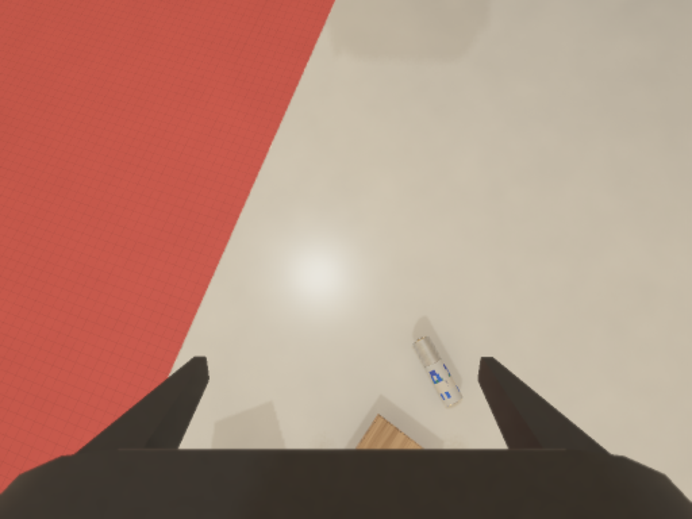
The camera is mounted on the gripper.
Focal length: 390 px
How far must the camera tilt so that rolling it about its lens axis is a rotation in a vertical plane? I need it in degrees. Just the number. 74
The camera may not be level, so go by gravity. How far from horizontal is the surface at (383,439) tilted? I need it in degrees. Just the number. 0
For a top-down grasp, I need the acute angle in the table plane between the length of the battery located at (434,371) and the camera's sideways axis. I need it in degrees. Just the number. 63
